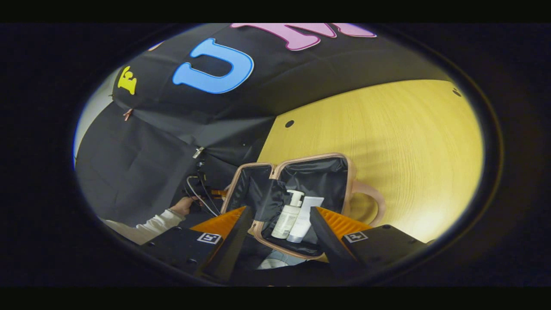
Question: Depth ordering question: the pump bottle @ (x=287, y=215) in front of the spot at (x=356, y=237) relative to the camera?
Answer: no

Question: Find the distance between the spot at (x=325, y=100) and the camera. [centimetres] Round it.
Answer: 44

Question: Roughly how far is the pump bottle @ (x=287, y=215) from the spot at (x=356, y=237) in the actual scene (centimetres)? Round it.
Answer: 25

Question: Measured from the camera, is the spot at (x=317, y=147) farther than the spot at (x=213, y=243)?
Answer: yes

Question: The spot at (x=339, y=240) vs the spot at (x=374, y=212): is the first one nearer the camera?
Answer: yes

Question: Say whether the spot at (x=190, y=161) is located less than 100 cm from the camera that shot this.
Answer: yes

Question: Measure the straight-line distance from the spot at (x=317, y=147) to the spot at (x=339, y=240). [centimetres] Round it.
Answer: 36

